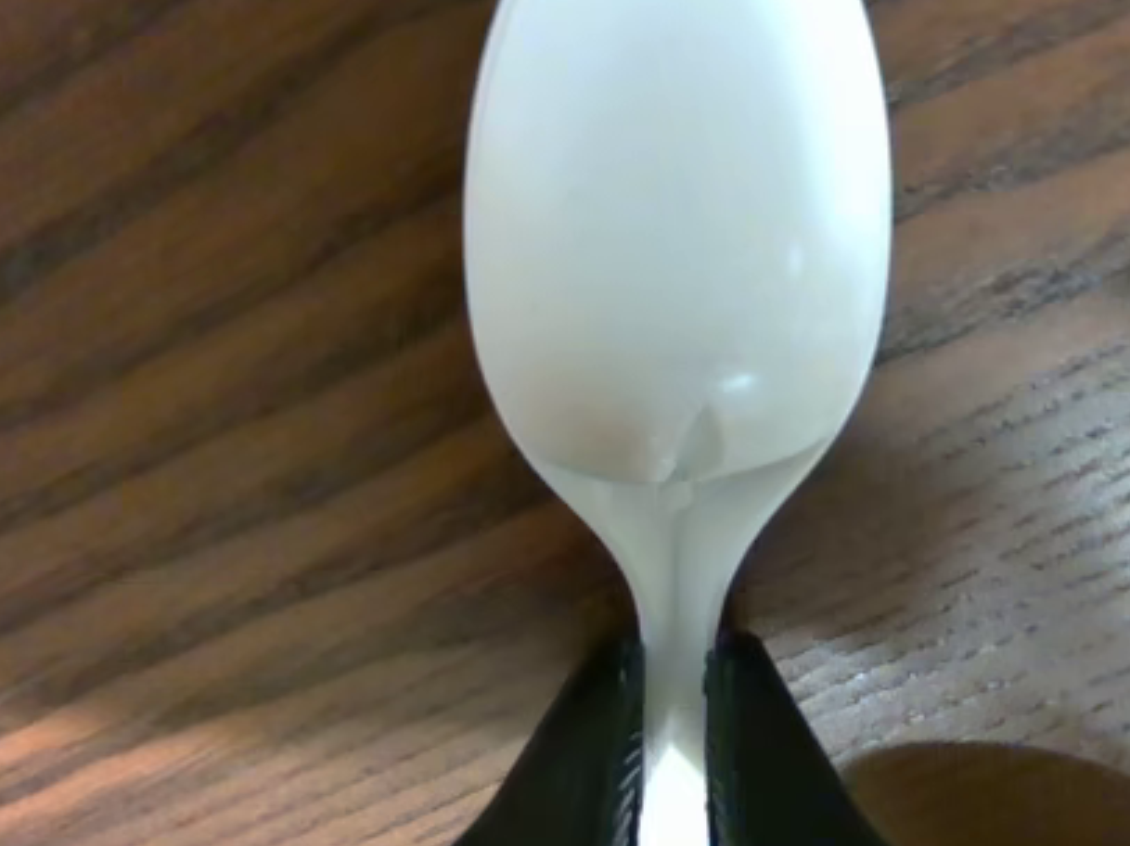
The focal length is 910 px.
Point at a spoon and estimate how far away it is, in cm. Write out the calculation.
Location: (677, 162)
Opposite edges: (480, 357), (869, 357)
Apparent span = 869 - 480 = 389 px
Actual span ~ 3.5 cm
Depth = focal length * actual span / apparent span = 910 * 3.5 / 389 = 8.2 cm
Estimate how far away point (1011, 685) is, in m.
0.100
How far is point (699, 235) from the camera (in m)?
0.078
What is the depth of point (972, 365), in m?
0.088
